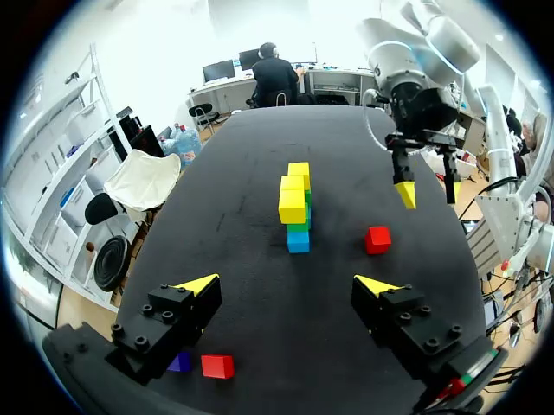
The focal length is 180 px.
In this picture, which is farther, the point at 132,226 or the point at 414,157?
the point at 132,226

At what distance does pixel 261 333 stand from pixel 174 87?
300.9 cm

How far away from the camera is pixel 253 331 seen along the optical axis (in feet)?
0.656

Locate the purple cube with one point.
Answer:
(180,361)

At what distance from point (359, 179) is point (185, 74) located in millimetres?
3142

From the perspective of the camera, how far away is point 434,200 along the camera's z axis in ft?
0.991

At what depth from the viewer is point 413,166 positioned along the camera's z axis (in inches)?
14.92

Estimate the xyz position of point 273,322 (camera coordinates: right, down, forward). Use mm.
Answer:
(-15, 145, 207)

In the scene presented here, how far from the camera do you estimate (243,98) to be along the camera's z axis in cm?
274.6

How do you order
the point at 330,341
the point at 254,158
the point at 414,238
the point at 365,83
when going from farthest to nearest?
the point at 365,83 > the point at 254,158 > the point at 414,238 > the point at 330,341

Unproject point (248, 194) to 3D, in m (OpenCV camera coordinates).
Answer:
(-0.075, -0.036, 0.365)

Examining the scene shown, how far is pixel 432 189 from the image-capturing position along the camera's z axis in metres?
0.322

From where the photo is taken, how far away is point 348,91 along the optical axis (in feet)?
6.903

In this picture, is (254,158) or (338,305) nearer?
(338,305)

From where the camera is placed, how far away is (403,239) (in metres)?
0.259

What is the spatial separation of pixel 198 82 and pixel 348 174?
3281 millimetres

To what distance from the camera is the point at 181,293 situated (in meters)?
0.068

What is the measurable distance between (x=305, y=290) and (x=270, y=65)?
6.500 ft
